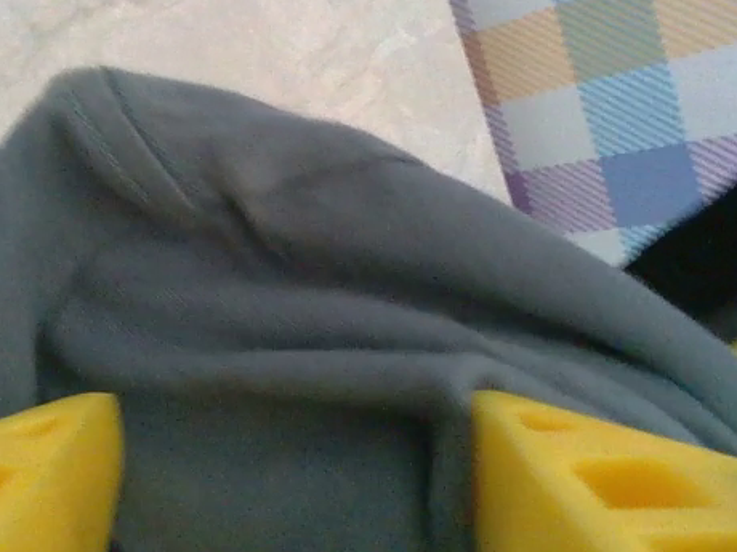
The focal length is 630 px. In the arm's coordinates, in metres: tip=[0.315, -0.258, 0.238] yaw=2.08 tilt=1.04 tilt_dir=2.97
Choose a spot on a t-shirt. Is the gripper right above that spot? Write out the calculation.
T-shirt: pixel (260, 266)
Going straight down, the gripper lands at: (287, 425)
Error right in the image ≈ 0.000 m
Error up in the image ≈ 0.024 m
Image right, in the arm's axes = (cos(yaw), sin(yaw)) = (cos(2.08), sin(2.08)) = (-0.487, 0.873)
Image up, in the arm's axes = (-sin(yaw), cos(yaw)) = (-0.873, -0.487)
Move = error right · image right + error up · image up = 0.000 · (-0.487, 0.873) + 0.024 · (-0.873, -0.487) = (-0.021, -0.012) m
New position = tip + move = (0.315, -0.258) + (-0.021, -0.012) = (0.294, -0.270) m
Distance to move = √((-0.021)² + (-0.012)²) = 0.024 m
Lined up (within 0.02 m)? 0.024 ≥ 0.02, so no
